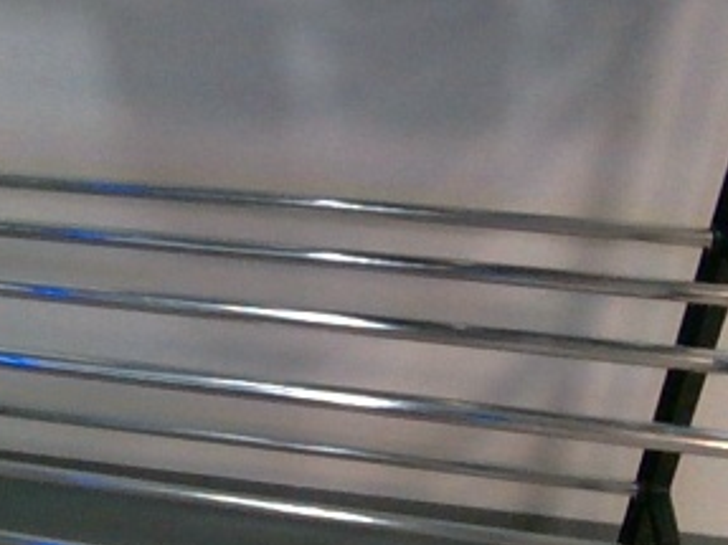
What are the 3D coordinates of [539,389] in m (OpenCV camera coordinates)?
(0.106, 0.073, 0.645)

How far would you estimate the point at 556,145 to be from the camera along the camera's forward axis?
0.579m

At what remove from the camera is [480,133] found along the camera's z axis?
576 millimetres

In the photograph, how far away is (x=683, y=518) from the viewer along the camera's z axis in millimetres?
685

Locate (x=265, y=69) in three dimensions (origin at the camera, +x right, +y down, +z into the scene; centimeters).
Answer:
(-5.5, -11.0, 56.1)

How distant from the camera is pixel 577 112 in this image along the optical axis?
0.571 m

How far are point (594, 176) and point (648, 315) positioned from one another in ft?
0.292

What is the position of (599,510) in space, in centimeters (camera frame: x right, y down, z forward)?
(15.8, 16.3, 70.6)

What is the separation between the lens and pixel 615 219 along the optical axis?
1.963 feet

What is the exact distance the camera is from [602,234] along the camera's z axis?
58.7 centimetres

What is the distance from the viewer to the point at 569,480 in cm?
67.3

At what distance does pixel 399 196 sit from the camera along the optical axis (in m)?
0.591

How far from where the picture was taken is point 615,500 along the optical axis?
0.700m

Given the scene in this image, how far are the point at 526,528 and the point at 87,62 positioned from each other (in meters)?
0.428
